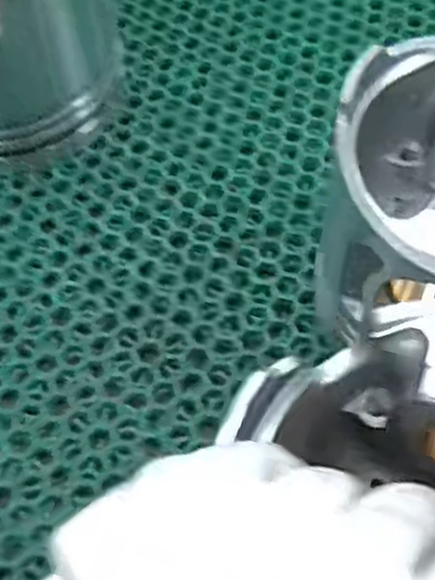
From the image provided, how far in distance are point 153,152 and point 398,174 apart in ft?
0.417

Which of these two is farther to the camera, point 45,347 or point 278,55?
point 278,55

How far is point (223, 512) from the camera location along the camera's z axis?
19.0 centimetres

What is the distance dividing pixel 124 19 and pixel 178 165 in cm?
10.8

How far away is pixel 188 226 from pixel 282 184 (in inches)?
1.94

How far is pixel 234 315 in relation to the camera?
356 millimetres

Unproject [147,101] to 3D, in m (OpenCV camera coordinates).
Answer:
(-0.035, -0.093, 0.429)

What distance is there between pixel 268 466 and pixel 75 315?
177 millimetres

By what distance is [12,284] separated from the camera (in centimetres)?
36.8

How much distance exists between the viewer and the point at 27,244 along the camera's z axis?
1.247ft

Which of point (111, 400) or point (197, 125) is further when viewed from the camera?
point (197, 125)

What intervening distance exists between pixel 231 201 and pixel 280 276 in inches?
1.87

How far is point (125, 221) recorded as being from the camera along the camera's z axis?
387 mm

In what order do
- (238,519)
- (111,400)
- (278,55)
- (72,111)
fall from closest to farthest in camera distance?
(238,519), (111,400), (72,111), (278,55)

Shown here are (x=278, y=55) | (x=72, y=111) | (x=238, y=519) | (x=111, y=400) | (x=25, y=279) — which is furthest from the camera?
(x=278, y=55)

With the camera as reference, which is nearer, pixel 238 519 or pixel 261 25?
pixel 238 519

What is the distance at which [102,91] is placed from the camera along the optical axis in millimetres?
412

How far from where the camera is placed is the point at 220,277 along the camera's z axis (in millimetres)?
368

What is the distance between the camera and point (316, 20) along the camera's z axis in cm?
46.3

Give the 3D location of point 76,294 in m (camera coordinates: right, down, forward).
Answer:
(-0.061, 0.002, 0.364)

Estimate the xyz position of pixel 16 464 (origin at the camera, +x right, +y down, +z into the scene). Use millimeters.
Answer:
(-78, 67, 318)

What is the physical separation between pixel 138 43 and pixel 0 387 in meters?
0.209

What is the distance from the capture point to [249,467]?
0.656 feet
